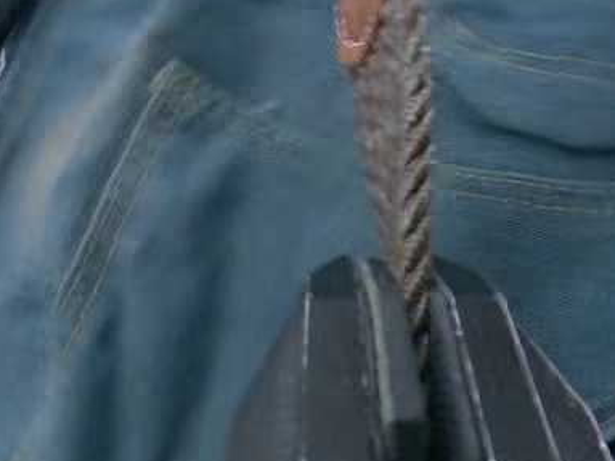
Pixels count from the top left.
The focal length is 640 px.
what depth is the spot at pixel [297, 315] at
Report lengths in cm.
7.2 centimeters.
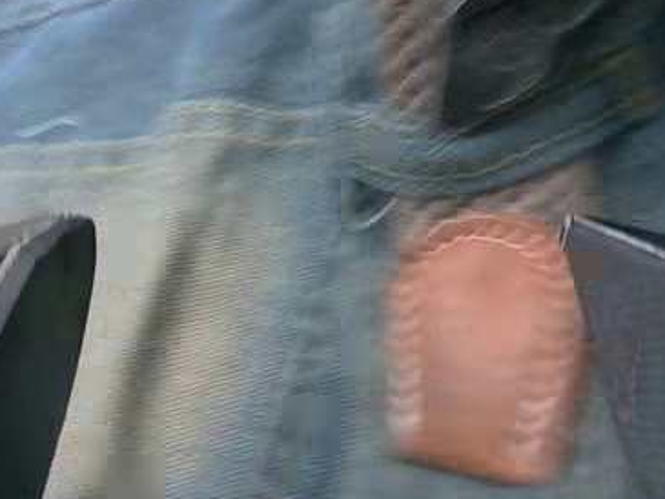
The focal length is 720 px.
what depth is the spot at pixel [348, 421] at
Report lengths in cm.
12.1 centimeters.
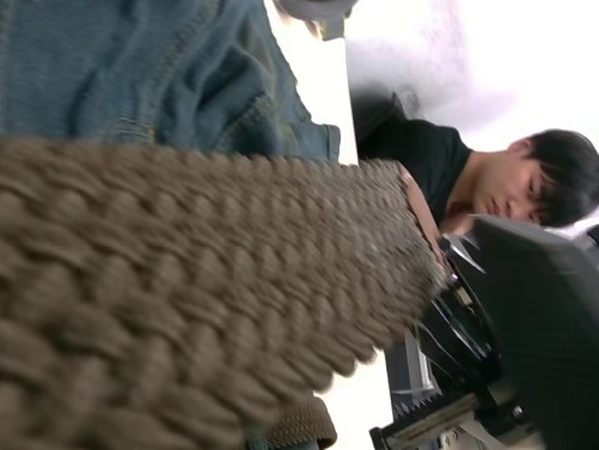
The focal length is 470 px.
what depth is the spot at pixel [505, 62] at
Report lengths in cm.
92.2 centimeters.
